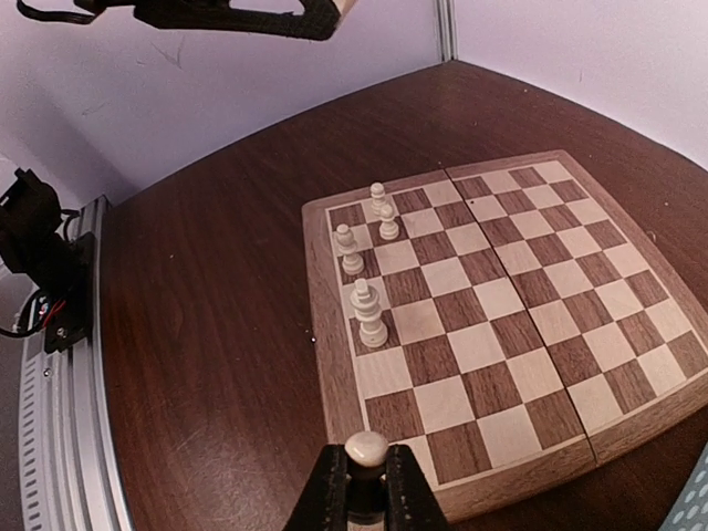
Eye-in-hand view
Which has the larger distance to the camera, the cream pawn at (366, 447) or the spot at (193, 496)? the spot at (193, 496)
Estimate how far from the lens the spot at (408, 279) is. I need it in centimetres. approx. 27.1cm
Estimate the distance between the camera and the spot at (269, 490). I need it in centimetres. approx. 20.3cm
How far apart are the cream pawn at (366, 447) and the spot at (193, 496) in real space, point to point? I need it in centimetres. approx. 19.9cm
